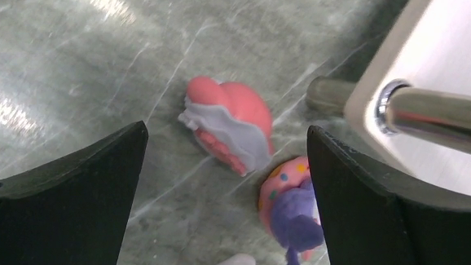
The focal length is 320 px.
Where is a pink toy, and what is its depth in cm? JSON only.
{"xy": [226, 115], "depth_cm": 14.0}
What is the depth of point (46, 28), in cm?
15.7
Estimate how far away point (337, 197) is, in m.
0.10
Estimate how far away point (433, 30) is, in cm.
17.5
